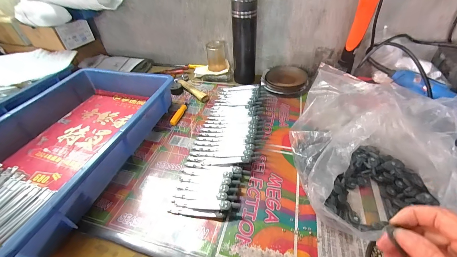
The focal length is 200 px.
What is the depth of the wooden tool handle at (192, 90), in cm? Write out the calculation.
Opposite edges: (177, 80), (207, 100)
Real span ≈ 10.4 cm
Apparent span = √((207 - 177)² + (100 - 80)²) = 36 px
Distance from the camera = focal length · real span / apparent span = 200 · 10.4 / 36 = 57.8 cm
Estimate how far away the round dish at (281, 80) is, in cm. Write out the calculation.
Opposite edges: (261, 80), (308, 80)
Real span ≈ 14.1 cm
Apparent span = 308 - 261 = 47 px
Distance from the camera = focal length · real span / apparent span = 200 · 14.1 / 47 = 60.0 cm
